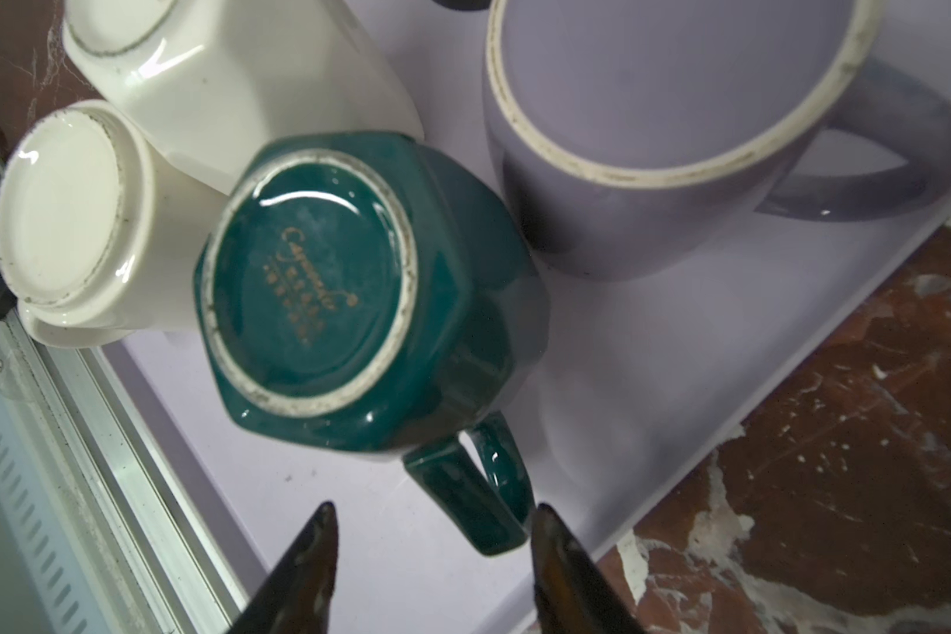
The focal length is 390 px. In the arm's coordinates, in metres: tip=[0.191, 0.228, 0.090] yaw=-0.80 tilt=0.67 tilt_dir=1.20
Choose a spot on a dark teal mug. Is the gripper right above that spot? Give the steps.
Dark teal mug: at (345, 293)
Going straight down, the gripper lands at: (436, 515)
Gap right in the image ≈ -0.006 m
Gap up in the image ≈ 0.048 m
Image right, in the arm's axes = (cos(yaw), sin(yaw)) = (cos(-0.80), sin(-0.80)) = (0.697, -0.717)
Image up, in the arm's axes = (-sin(yaw), cos(yaw)) = (0.717, 0.697)
Move = gap right × image right + gap up × image up = -0.006 × (0.697, -0.717) + 0.048 × (0.717, 0.697) = (0.030, 0.038) m
Goal = tip + move = (0.191, 0.228) + (0.030, 0.038) = (0.221, 0.266) m
Distance to move = √(0.030² + 0.038²) = 0.048 m
Lined up (within 0.02 m)? 0.048 ≥ 0.02, so no
